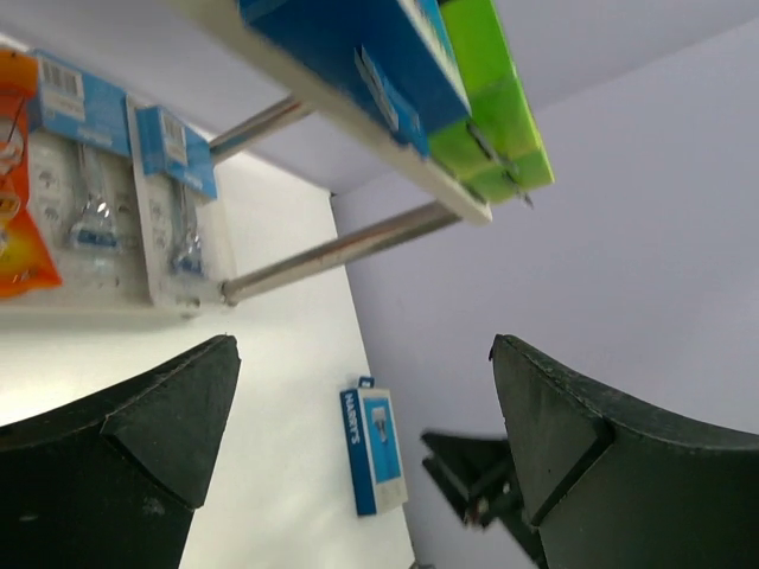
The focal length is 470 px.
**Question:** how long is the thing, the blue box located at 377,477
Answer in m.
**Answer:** 0.187

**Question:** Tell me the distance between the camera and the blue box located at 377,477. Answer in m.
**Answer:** 0.707

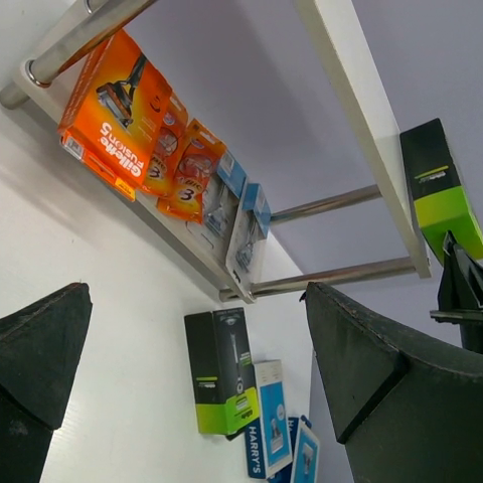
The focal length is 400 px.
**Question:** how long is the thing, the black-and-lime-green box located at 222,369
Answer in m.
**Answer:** 0.177

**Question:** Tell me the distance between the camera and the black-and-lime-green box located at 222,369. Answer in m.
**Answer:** 0.586

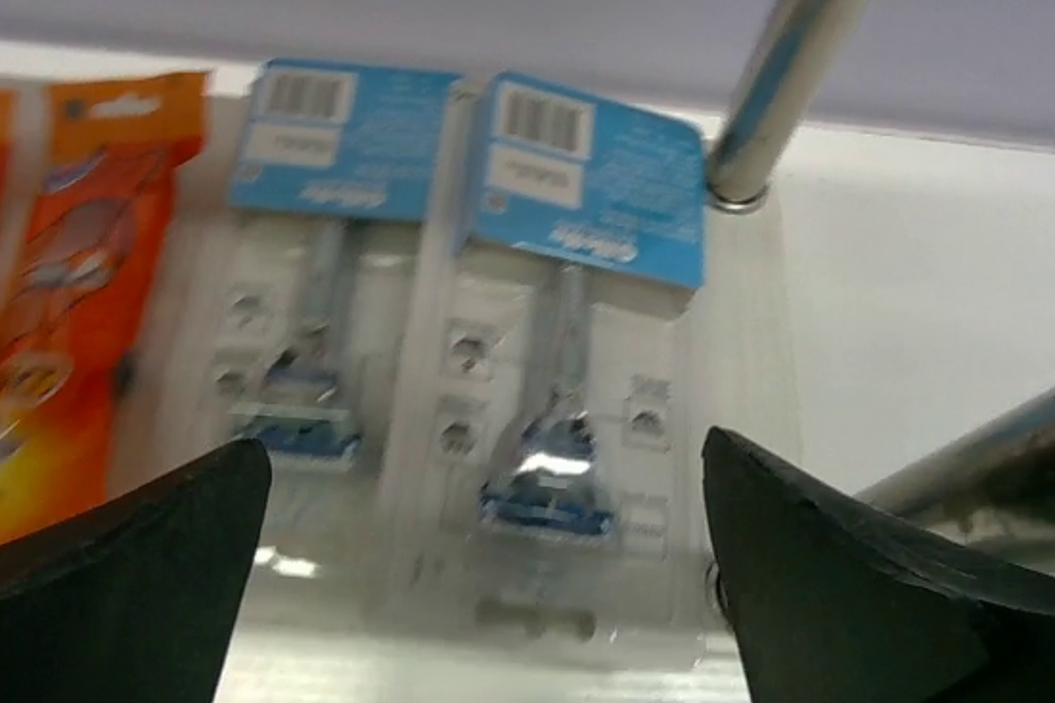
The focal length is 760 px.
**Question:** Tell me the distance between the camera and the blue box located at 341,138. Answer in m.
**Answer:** 0.271

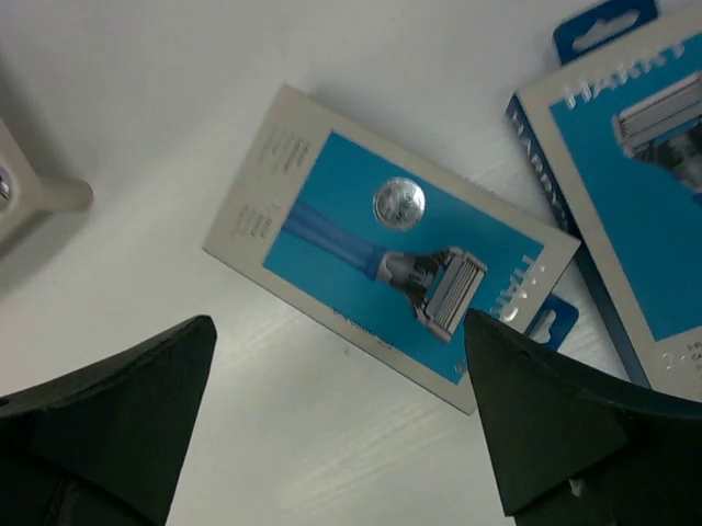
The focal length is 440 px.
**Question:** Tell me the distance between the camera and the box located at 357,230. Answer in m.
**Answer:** 0.245

